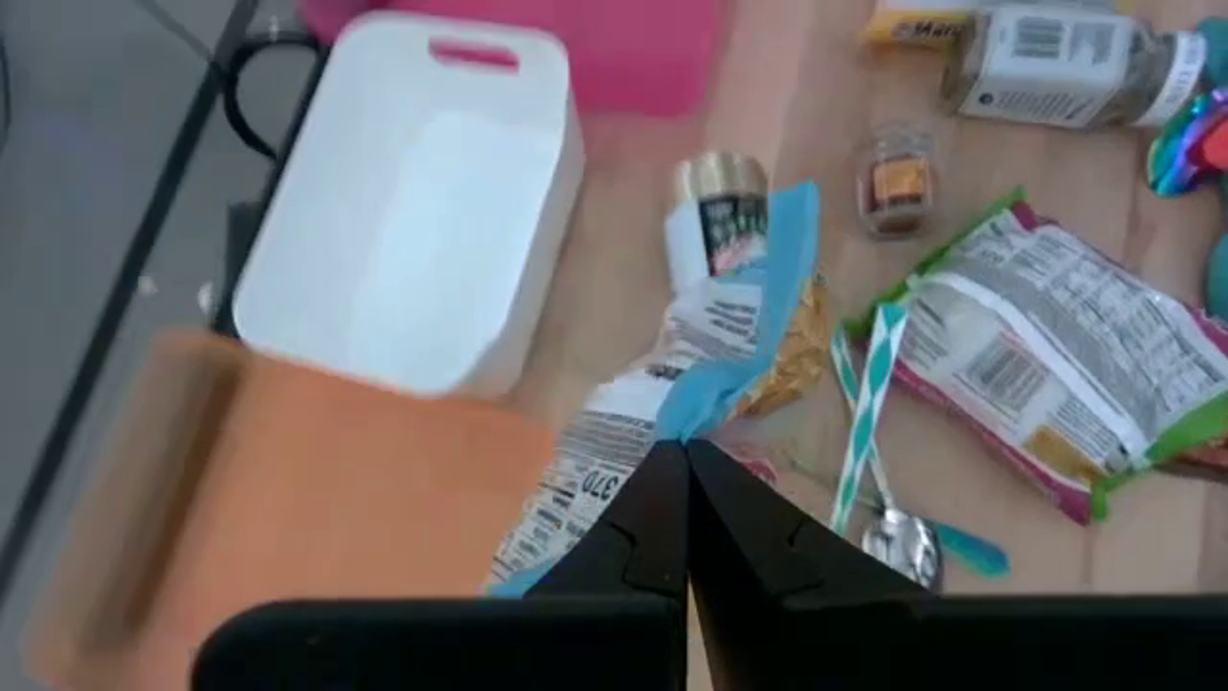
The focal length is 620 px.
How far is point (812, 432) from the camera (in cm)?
33.3
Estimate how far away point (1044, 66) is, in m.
0.312
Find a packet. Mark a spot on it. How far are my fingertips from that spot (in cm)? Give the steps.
Where the fingertips would meet: pixel (676, 460), depth ≈ 11.0 cm
Packet: pixel (1060, 354), depth ≈ 28.1 cm
Ahead = object depth − fingertip depth = 28.1 − 11.0 = 17.1 cm
Right of the fingertips ≈ 19.1 cm
Down from the fingertips ≈ -1.8 cm
Straight-line distance = √(ahead² + right² + down²) = √(17.1² + 19.1² + (-1.8)²) = 25.7 cm
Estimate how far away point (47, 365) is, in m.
1.470
